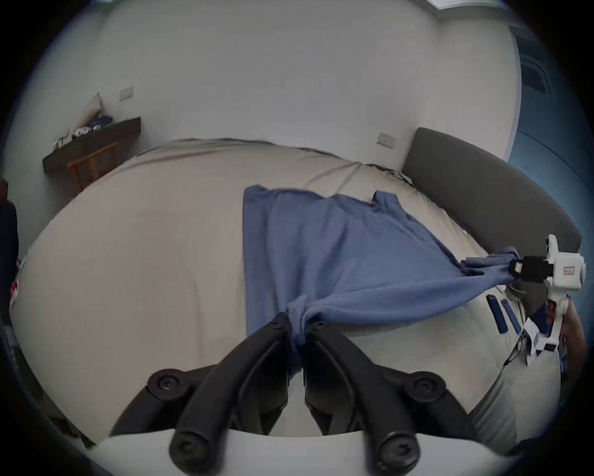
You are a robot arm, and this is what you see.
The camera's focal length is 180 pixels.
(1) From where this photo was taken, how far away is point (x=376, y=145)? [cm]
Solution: Approx. 121.7 cm.
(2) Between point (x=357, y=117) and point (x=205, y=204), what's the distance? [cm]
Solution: Approx. 126.0 cm.
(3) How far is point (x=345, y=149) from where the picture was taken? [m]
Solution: Approx. 1.232 m.
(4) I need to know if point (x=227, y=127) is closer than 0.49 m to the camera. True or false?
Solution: False.
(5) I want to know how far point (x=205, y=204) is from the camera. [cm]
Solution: Approx. 39.8 cm.
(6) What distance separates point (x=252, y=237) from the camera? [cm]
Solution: Approx. 33.8 cm.
